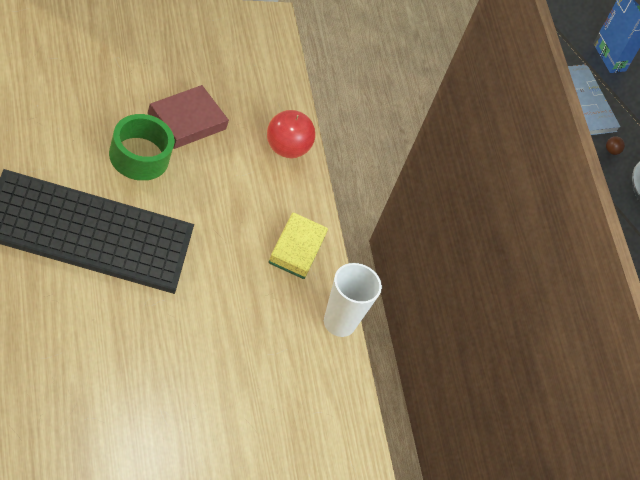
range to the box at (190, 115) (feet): 9
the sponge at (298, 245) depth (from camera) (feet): 8
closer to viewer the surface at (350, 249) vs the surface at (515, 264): surface at (515, 264)
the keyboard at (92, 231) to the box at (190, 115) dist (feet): 1
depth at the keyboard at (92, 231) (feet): 8
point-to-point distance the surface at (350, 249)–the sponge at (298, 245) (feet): 3
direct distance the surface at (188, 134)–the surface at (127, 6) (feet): 1
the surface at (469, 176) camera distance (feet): 10
